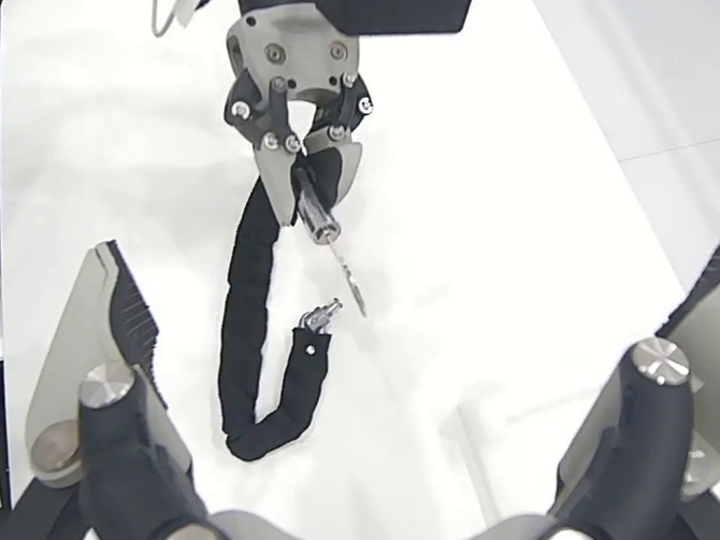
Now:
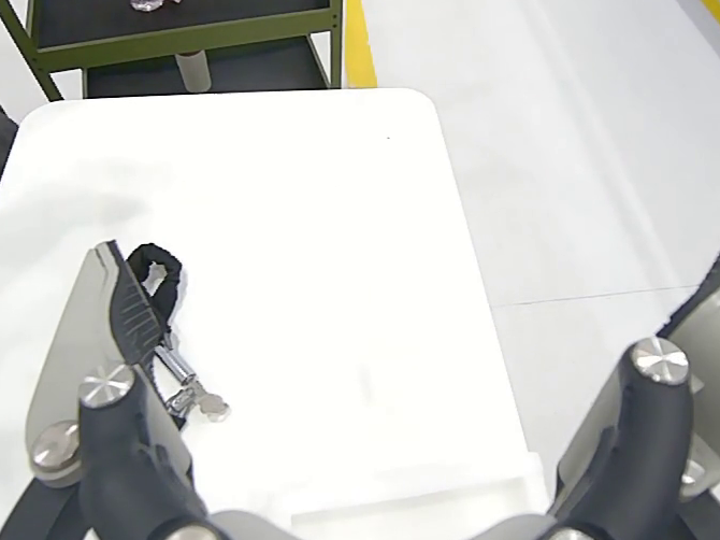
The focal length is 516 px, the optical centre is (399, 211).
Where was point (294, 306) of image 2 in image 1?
[415, 191]
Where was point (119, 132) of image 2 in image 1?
[136, 6]
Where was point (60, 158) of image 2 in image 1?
[69, 45]
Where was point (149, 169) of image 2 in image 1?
[191, 48]
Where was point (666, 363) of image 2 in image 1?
on the gripper
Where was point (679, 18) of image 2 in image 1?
out of view
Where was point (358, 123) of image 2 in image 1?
out of view
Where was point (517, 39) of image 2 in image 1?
out of view
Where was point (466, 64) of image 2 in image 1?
out of view
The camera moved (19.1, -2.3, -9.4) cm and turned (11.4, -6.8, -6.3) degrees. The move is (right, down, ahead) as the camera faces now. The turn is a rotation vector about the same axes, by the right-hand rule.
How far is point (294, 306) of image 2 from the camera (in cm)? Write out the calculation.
Same point in image 1: (415, 191)
Lens distortion: small
With the camera's turn undone = (415, 191) rotated by (-11.4, 6.8, 6.3) degrees = (474, 300)
Disparity in x = 474 - 294 = 180 px
Pixels from centre = 474 - 399 = 75 px
Depth = (focal length * move right - pixels from centre * move ahead) / disparity = (516 * 19.1 - 75 * (-9.4)) / 180 = (9855.6 - (-705)) / 180 = 10560.6 / 180 = 58.7 cm
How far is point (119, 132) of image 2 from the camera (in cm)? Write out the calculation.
Same point in image 1: (136, 6)
Lens distortion: small
With the camera's turn undone = (136, 6) rotated by (-11.4, 6.8, 6.3) degrees = (238, 103)
Disparity in x = 238 - 119 = 119 px
Pixels from centre = 238 - 399 = -161 px
Depth = (focal length * move right - pixels from centre * move ahead) / disparity = (516 * 19.1 - (-161) * (-9.4)) / 119 = (9855.6 - 1513.4) / 119 = 8342.2 / 119 = 70.1 cm
